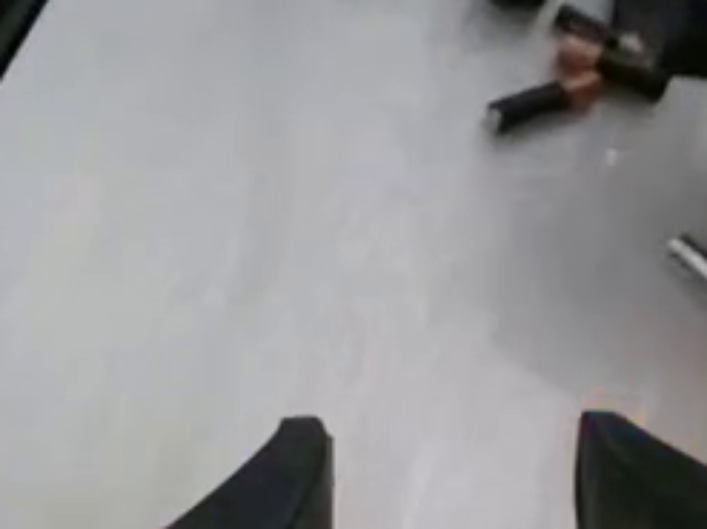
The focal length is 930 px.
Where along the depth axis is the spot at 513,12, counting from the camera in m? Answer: 0.403 m.
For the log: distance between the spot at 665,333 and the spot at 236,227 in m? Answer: 0.170 m.
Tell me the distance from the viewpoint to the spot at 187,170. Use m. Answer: 0.365 m.
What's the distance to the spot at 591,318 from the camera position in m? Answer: 0.356 m.
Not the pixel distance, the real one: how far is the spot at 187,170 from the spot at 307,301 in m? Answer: 0.071 m.
